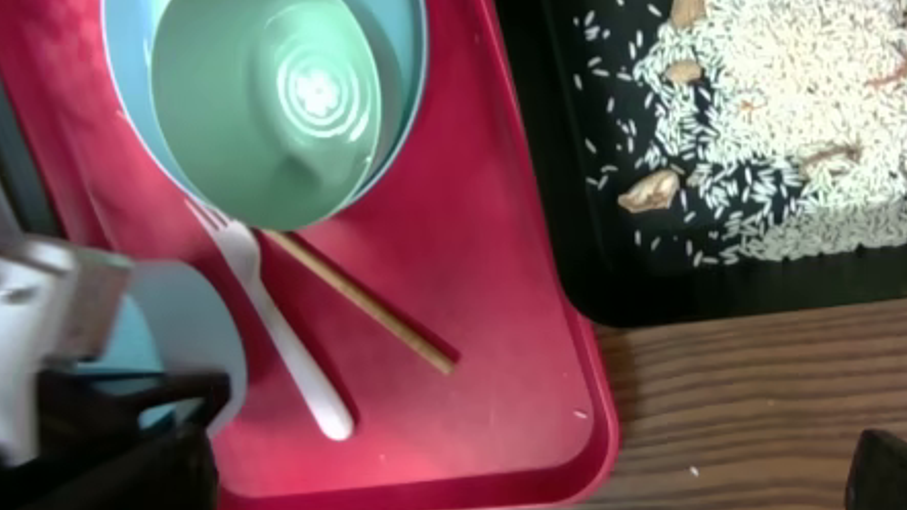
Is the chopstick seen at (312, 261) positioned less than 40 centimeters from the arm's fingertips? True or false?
True
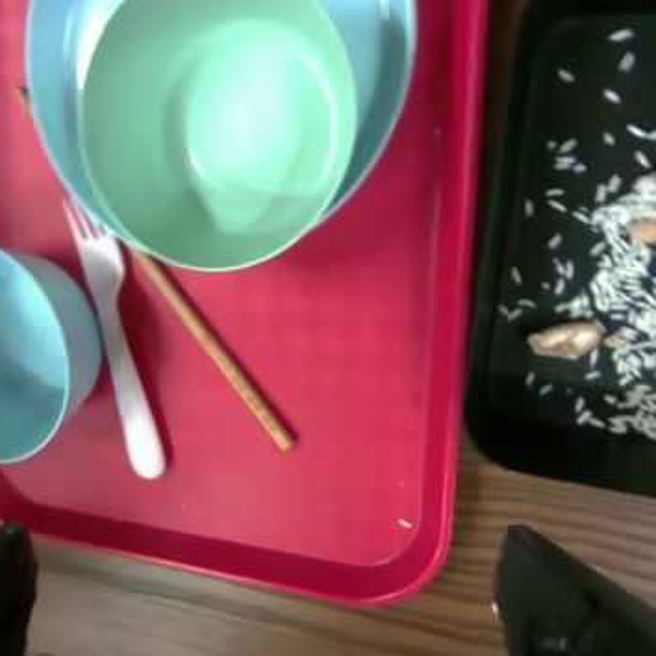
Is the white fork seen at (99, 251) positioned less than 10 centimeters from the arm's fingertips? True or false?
False
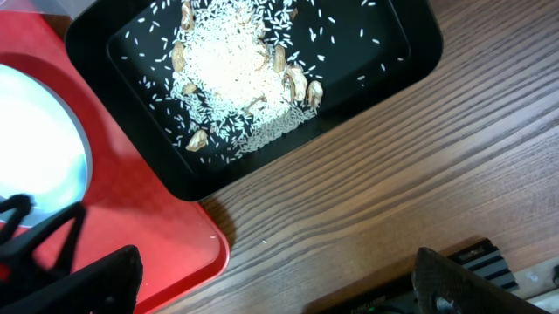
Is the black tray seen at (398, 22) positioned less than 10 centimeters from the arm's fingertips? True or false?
False
